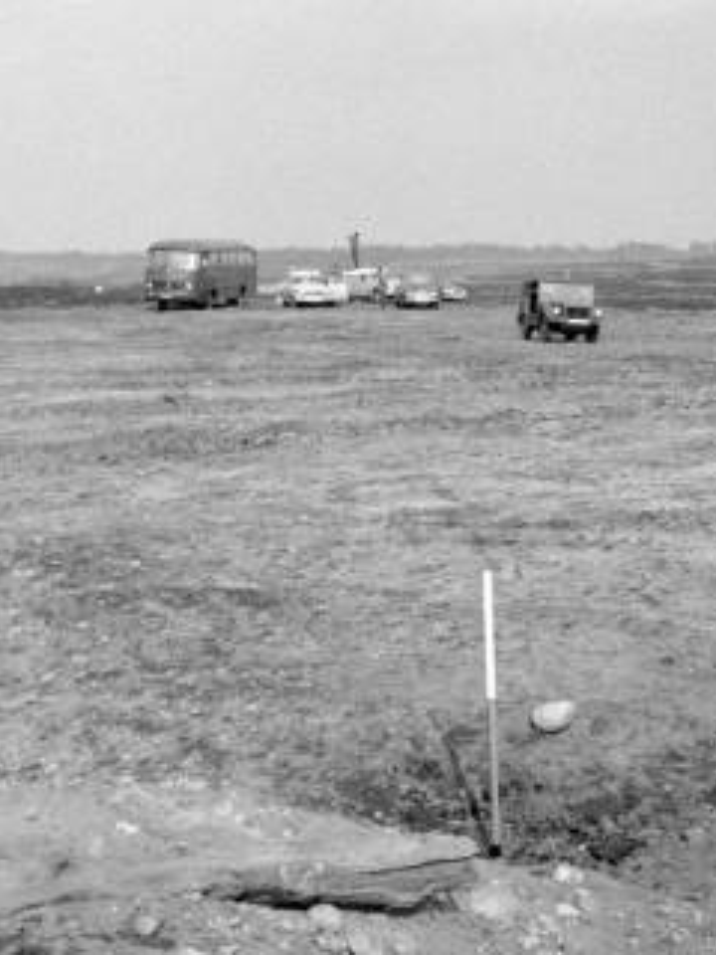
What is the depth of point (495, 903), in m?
5.838
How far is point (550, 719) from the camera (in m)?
7.746
